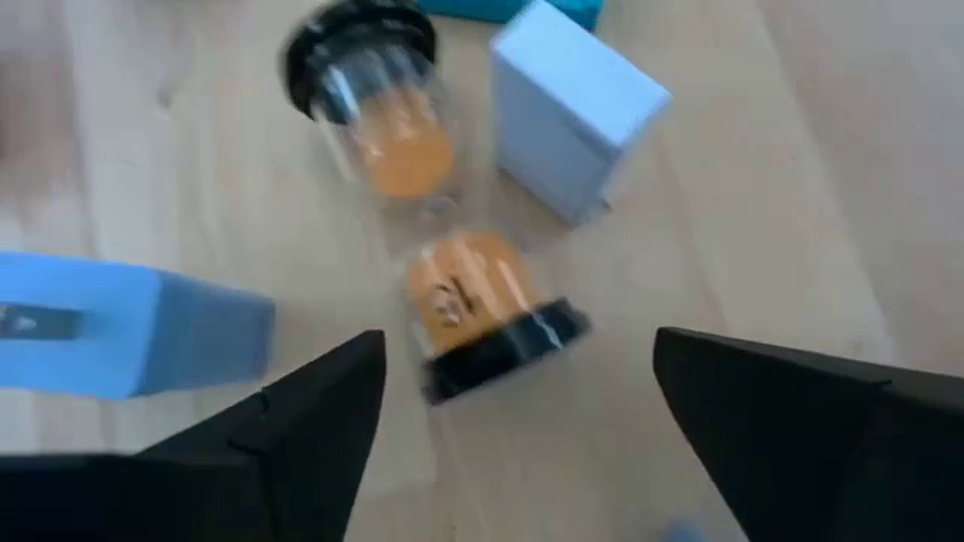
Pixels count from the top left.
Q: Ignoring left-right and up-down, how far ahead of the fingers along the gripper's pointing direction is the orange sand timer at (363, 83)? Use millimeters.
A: roughly 40 millimeters
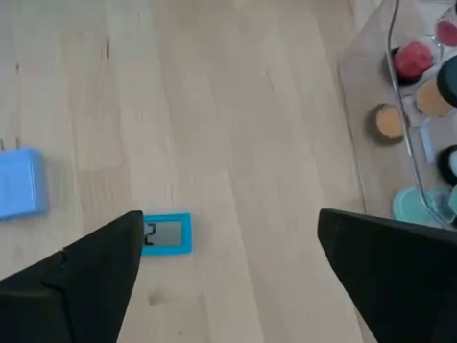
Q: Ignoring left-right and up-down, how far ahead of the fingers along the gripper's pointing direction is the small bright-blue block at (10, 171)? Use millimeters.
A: roughly 144 millimeters
